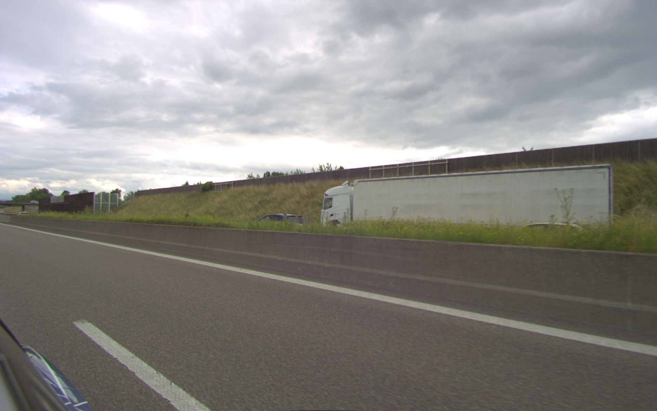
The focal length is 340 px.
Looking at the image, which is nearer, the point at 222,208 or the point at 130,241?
the point at 130,241

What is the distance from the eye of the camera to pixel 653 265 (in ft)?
13.3

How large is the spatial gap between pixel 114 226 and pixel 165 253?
687cm

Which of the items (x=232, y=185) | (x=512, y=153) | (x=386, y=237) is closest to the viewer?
(x=386, y=237)

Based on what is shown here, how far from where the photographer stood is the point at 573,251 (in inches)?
180

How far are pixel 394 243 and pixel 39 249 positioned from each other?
14654 mm

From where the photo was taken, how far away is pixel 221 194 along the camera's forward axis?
2577 inches

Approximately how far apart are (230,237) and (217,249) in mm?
658

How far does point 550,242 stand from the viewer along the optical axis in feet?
16.9

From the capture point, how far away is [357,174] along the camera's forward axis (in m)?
46.5

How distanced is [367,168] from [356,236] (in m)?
39.2

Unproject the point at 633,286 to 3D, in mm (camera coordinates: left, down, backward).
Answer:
(-3773, 972, -4151)

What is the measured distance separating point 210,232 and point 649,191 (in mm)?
16895

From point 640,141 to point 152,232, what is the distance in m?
36.1

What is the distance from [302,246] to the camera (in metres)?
7.96

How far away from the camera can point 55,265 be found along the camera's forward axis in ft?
30.6

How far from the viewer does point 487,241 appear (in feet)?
18.3

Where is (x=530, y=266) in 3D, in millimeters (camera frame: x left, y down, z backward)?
(-2969, 867, -4882)

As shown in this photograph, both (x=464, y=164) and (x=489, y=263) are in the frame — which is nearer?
(x=489, y=263)

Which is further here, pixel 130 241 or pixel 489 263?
pixel 130 241

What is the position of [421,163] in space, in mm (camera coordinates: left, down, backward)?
(-11601, -4728, -40362)

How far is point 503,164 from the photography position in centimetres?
3445

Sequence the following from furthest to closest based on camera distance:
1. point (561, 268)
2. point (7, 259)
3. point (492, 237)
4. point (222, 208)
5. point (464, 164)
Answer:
point (222, 208)
point (464, 164)
point (7, 259)
point (492, 237)
point (561, 268)
